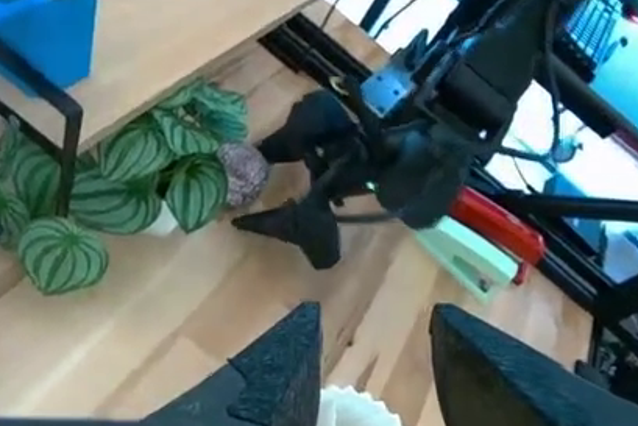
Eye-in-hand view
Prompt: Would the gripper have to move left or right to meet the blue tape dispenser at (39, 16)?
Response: Looks like left.

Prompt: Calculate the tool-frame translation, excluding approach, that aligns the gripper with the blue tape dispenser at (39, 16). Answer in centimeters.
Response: Shift 15.0 cm to the left and 7.4 cm up.

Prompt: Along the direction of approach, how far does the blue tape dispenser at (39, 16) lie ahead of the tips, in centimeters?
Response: 17.8 cm in the pointing direction.

